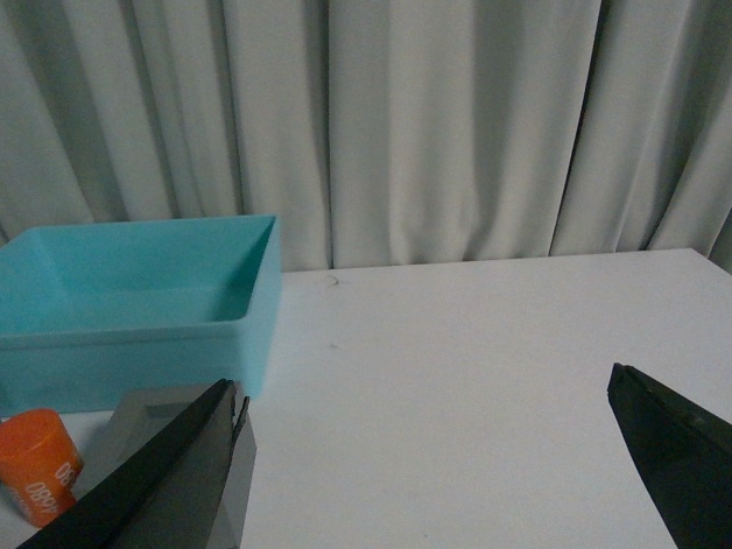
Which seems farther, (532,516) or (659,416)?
(532,516)

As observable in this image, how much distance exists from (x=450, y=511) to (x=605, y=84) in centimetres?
50.2

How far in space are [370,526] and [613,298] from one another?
428 millimetres

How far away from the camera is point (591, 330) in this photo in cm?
53.6

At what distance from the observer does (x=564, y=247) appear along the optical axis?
68.3 cm

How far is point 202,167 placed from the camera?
1.891 feet

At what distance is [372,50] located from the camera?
50.9 centimetres

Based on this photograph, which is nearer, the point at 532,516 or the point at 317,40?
the point at 532,516

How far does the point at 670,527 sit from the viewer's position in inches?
3.31

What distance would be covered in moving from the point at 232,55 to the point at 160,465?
0.53m

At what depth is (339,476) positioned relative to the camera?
383mm

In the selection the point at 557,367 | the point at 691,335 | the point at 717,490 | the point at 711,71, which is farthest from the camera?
the point at 711,71

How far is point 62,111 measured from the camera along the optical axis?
0.55 metres

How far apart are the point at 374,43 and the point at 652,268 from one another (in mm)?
486

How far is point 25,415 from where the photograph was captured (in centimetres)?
34.1

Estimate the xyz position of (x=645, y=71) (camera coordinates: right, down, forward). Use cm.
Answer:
(32.7, -23.8, 54.0)

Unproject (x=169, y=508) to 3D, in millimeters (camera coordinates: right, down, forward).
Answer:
(-31, 37, 73)

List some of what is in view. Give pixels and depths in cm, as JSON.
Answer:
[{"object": "square-recess cube", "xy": [234, 498], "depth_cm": 33.5}, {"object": "box", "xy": [134, 300], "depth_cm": 62.1}, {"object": "cylinder", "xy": [39, 466], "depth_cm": 32.1}]
